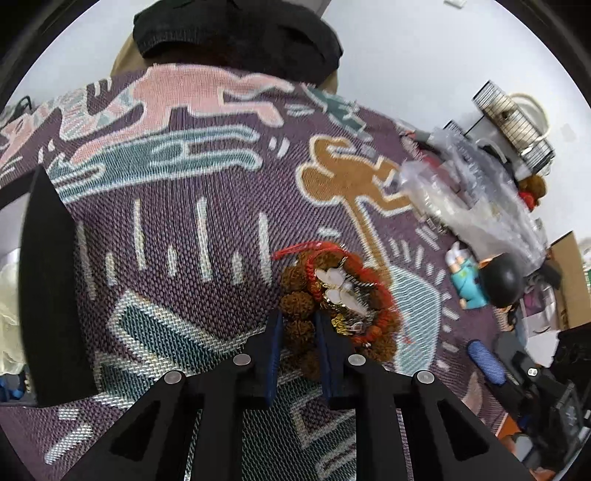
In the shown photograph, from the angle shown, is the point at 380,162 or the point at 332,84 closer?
the point at 380,162

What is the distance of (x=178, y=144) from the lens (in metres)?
0.162

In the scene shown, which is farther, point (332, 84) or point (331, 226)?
point (332, 84)

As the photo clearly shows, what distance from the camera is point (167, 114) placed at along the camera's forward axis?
0.173 metres

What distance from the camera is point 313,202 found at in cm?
18.8

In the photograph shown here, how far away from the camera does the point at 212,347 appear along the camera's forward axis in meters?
0.112

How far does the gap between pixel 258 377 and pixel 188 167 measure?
6.22 inches

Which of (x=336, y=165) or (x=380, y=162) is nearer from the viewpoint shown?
(x=336, y=165)

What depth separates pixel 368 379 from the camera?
2.74 inches

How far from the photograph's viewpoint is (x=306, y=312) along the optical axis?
124 millimetres

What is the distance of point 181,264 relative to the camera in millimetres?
125

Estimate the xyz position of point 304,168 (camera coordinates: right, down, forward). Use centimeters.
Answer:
(0.7, -8.4, 20.4)

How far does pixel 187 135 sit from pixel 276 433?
0.241 metres

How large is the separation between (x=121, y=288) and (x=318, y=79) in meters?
0.502

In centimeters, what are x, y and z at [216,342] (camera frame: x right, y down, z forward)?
(-4.5, 4.7, 11.4)

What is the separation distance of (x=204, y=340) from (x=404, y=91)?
3.335 feet

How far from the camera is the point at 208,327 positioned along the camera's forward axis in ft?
0.381

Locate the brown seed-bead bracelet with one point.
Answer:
[295,307]

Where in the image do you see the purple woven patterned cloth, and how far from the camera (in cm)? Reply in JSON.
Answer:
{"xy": [166, 229], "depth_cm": 13.0}
